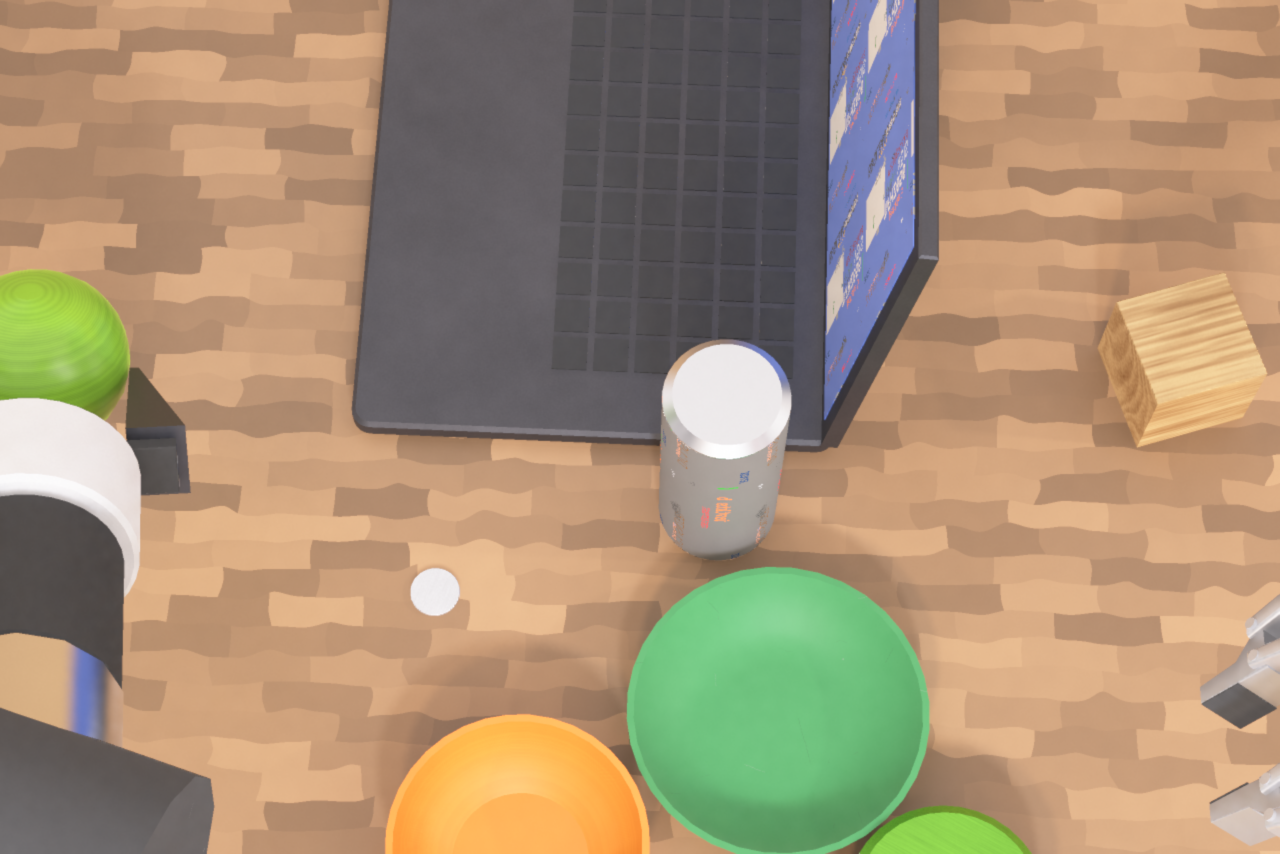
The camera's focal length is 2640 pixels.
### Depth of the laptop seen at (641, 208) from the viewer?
49.0 inches.

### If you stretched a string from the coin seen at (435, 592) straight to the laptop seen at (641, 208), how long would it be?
8.3 inches.

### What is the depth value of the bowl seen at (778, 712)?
45.7 inches.

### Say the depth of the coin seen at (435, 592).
46.6 inches.

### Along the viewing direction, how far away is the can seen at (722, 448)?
42.1 inches.

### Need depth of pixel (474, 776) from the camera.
44.9 inches.

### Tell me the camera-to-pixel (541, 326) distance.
48.1 inches.

